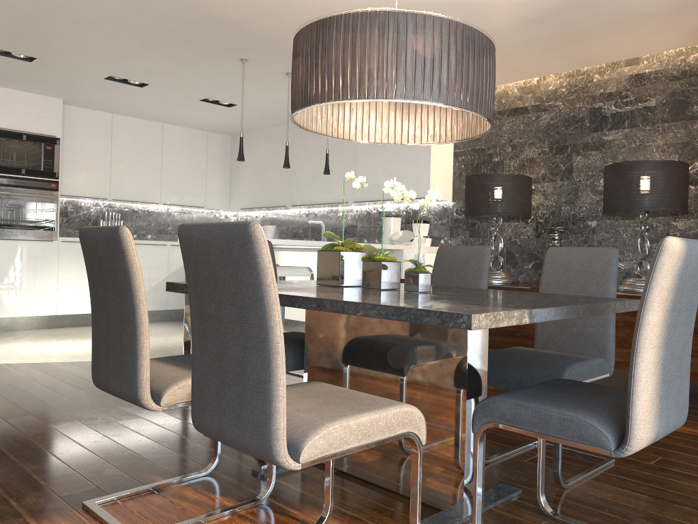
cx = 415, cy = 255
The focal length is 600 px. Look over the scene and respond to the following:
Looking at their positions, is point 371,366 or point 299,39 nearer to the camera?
point 299,39

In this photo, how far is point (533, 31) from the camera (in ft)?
13.8

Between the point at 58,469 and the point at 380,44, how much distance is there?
2089mm

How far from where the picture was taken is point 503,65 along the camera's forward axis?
4.96m

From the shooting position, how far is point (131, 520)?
1.97 m

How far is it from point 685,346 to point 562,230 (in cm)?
327

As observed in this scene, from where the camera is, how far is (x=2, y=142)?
6.13m

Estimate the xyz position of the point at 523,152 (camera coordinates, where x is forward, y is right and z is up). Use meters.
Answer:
(5.56, 1.00, 0.96)

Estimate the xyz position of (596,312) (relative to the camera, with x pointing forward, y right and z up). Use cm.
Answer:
(195, 59, -18)

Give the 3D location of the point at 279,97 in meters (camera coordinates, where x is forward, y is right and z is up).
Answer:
(6.19, -1.40, 1.64)

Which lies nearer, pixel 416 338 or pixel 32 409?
pixel 416 338

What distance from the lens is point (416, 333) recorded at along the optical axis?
2189mm

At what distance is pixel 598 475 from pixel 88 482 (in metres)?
2.03

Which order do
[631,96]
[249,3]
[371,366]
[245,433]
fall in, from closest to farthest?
1. [245,433]
2. [371,366]
3. [249,3]
4. [631,96]

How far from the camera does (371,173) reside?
21.1ft

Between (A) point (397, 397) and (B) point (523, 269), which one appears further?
(B) point (523, 269)

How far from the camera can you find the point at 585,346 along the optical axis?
2735 mm

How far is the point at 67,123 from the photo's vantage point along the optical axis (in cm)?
679

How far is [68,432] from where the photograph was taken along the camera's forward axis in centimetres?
290

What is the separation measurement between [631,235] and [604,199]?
58 cm

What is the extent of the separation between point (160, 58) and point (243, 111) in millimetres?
1829

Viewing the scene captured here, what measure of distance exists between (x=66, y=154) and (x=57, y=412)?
4.54 meters

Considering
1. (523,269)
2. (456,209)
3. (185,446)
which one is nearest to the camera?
(185,446)
